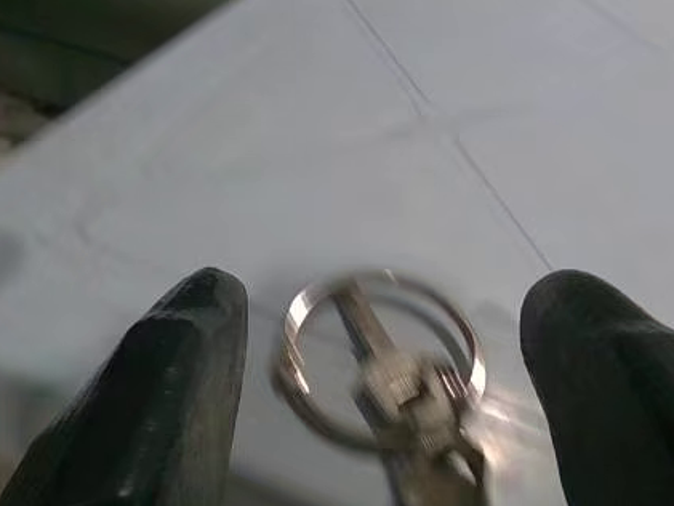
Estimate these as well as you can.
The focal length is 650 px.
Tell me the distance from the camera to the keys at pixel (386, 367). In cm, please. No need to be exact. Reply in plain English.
Looking through the camera, the keys at pixel (386, 367) are about 13 cm away.
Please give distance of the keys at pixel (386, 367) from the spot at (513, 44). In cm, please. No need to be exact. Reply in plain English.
The straight-line distance between the keys at pixel (386, 367) and the spot at (513, 44) is 17 cm.
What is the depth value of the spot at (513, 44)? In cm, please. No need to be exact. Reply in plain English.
The spot at (513, 44) has a depth from the camera of 25 cm.
